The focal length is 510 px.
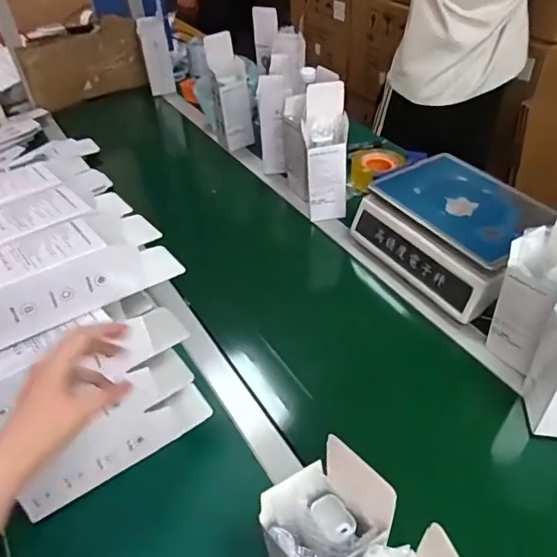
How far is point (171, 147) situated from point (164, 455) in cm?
117.3

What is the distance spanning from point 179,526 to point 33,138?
1.062 metres

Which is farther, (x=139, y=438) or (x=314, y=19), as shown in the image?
(x=314, y=19)

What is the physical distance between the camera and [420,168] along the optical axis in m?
0.907

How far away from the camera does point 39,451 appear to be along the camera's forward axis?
0.384 meters

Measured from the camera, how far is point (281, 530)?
435 mm

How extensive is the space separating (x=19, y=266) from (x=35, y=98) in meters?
1.089

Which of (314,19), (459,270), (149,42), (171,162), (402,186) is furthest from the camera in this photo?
(314,19)

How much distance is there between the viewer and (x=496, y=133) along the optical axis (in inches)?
55.01

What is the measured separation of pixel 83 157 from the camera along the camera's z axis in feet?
3.943

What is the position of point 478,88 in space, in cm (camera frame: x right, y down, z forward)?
(49.4, -46.7, 124.3)

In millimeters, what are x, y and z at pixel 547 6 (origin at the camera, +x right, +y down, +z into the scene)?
(637, -644, 1195)

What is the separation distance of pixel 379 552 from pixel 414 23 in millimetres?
1137

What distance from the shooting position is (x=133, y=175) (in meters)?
1.772

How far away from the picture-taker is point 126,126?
1657 mm

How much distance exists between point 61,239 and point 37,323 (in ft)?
0.309

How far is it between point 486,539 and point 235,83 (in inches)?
38.78

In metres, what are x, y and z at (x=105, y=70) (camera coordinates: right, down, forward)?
(-0.495, -0.598, 1.450)

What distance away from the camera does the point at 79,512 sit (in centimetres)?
62.1

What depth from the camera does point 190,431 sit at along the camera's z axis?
0.690 metres

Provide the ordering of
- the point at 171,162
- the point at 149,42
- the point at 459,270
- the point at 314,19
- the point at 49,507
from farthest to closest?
the point at 314,19
the point at 171,162
the point at 149,42
the point at 459,270
the point at 49,507

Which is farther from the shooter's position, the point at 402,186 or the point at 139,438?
the point at 402,186

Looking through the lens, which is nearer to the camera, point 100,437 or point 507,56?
point 100,437
